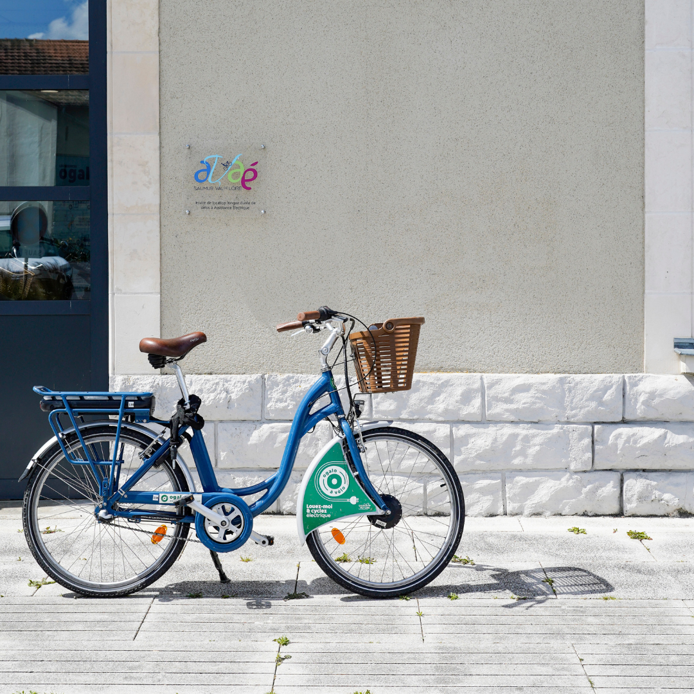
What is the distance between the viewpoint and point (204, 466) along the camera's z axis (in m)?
3.59

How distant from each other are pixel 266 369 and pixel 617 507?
236 cm

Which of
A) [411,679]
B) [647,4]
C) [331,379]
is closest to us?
[411,679]

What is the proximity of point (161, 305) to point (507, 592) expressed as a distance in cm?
266

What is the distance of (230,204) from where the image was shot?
15.5ft

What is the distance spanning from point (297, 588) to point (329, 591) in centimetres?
16

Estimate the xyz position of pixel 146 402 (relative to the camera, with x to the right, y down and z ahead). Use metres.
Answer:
(-0.94, 0.26, 3.56)

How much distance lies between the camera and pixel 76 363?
4934 millimetres

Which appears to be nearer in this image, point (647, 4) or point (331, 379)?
point (331, 379)

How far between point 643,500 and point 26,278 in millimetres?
4210

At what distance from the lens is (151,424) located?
12.3ft

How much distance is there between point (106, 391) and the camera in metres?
4.88

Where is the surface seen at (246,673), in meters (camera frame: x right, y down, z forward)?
(-0.37, 1.21, 2.81)

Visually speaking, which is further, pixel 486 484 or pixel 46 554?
pixel 486 484

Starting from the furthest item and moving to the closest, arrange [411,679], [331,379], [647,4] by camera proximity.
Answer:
[647,4]
[331,379]
[411,679]

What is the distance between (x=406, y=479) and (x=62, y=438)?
1635 mm

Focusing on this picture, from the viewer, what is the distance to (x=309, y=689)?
106 inches

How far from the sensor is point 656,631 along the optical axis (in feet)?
10.4

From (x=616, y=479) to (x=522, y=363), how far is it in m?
0.92

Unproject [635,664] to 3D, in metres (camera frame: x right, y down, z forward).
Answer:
(1.09, 1.20, 2.88)

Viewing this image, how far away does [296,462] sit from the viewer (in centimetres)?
476

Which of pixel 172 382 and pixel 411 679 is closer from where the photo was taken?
pixel 411 679

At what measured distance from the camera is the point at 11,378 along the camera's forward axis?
4918 millimetres
